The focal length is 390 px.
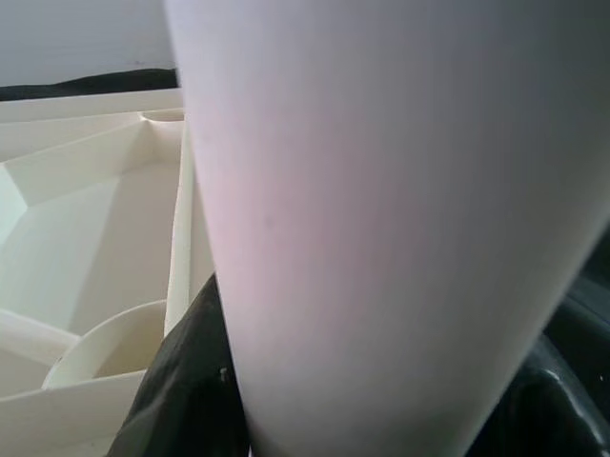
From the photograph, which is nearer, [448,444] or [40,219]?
[448,444]

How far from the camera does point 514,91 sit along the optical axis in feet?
0.130

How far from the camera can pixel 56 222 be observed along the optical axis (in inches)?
9.30

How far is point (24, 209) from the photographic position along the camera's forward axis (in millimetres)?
248

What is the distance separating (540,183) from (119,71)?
55.1cm

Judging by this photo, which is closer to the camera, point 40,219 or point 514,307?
point 514,307

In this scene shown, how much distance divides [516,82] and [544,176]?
0.011 m

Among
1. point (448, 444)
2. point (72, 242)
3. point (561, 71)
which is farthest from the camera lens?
point (72, 242)

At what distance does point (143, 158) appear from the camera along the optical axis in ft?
0.941

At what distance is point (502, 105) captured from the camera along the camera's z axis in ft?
0.132

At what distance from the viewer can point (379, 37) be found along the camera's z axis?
1.53 inches

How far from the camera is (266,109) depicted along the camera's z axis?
0.148 ft

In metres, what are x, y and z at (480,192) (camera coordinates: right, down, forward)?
(0.020, -0.004, 0.044)

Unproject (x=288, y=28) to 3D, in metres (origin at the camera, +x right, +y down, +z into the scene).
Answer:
(-0.002, -0.021, 0.040)

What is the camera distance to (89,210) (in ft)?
0.800

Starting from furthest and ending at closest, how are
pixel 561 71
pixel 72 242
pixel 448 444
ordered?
pixel 72 242 → pixel 448 444 → pixel 561 71

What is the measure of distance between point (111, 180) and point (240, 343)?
0.836ft

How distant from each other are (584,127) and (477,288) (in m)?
0.022

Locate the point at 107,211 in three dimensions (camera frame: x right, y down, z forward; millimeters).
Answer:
(-124, -8, 241)

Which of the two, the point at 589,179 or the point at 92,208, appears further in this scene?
the point at 92,208

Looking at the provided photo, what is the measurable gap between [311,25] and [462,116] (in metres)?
0.019

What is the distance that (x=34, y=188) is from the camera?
0.837 feet
